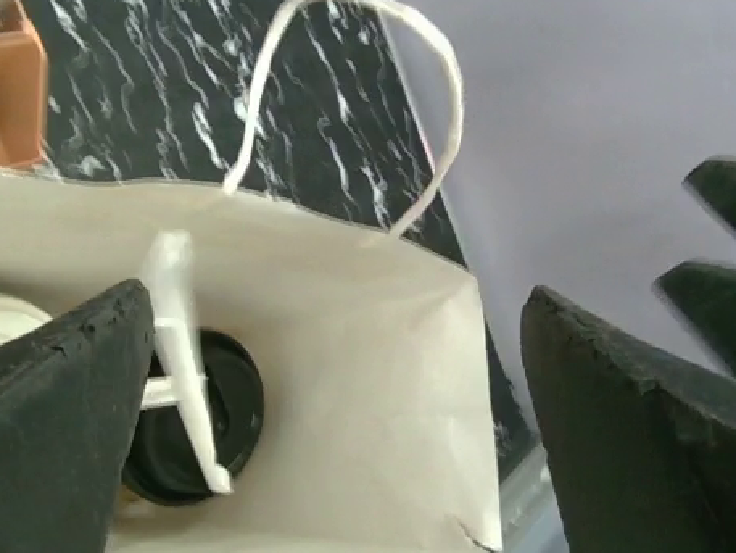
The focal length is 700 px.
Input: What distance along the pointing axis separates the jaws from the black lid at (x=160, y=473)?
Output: The black lid at (x=160, y=473): 33 millimeters.
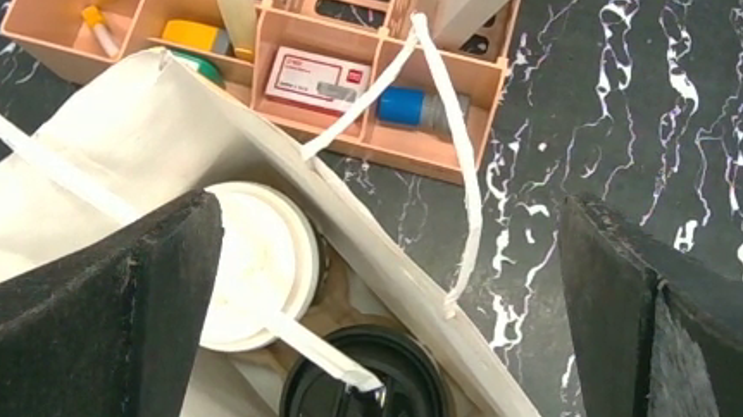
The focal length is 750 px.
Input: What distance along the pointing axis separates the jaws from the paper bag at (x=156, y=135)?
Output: The paper bag at (x=156, y=135): 126 millimeters.
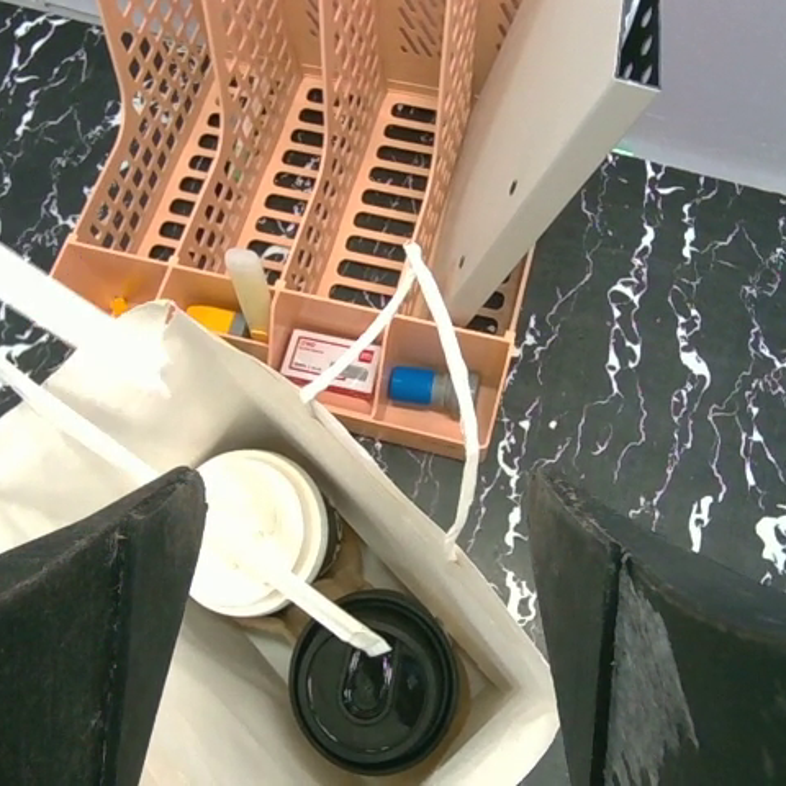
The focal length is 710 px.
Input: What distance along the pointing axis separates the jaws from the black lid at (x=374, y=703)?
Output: The black lid at (x=374, y=703): 27 millimeters.
